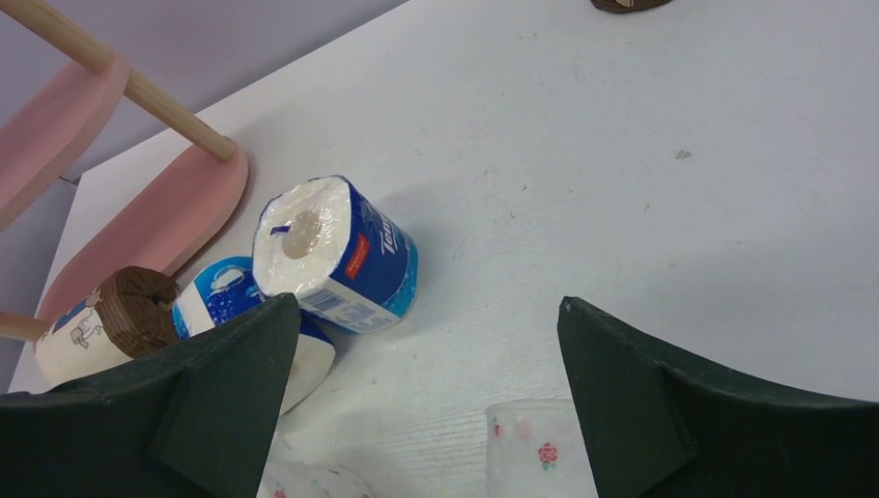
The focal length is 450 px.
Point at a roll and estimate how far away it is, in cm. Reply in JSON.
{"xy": [334, 253], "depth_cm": 32.9}
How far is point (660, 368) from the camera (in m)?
0.084
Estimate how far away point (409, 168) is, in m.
0.486
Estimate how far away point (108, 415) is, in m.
0.062
